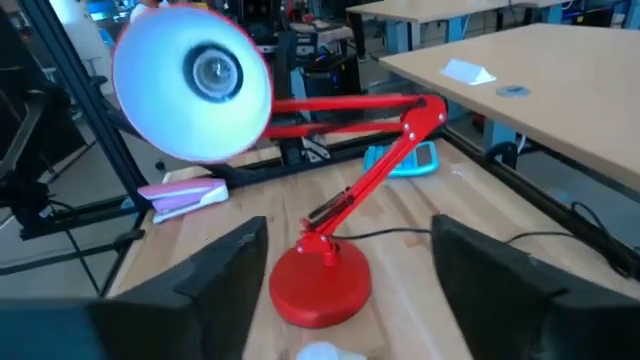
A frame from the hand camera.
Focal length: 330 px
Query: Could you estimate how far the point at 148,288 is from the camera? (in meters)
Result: Approximately 0.061 metres.
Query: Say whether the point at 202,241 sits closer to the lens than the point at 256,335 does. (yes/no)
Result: no
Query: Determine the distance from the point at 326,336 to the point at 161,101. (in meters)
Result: Roughly 0.329 metres.
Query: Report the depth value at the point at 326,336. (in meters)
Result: About 0.406 metres from the camera.
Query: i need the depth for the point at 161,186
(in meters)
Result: Close to 0.718 metres.
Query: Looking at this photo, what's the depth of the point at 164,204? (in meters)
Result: Maybe 0.719 metres.
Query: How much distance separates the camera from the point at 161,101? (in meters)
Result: Around 0.283 metres.
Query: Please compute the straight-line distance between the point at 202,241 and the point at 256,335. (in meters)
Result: That's roughly 0.266 metres.
